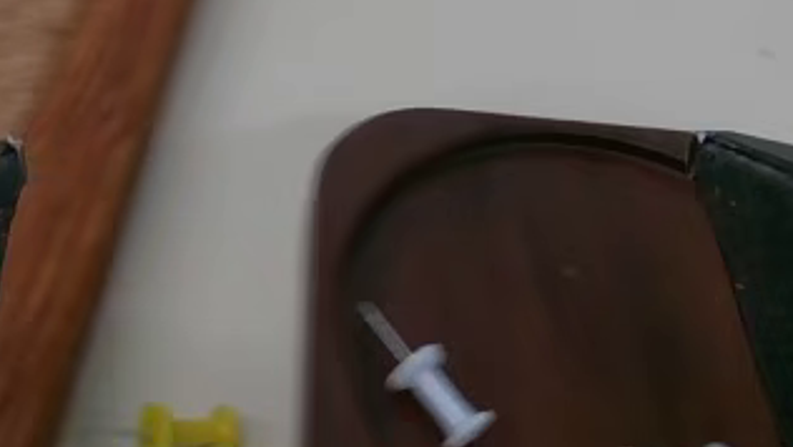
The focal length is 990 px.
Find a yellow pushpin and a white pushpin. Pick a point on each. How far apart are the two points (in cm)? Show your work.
Yellow pushpin: pixel (164, 433), depth: about 13.7 cm
White pushpin: pixel (420, 367), depth: about 13.7 cm
Offset across the image: about 3.7 cm
Depth offset = 13.7 - 13.7 = 0.0 cm
Distance = sqrt(offset across the image^2 + depth offset^2) = sqrt(3.7^2 + 0.0^2) = 3.7 cm
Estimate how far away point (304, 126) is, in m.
0.188
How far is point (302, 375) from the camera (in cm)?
14.9
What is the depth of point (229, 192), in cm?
17.4
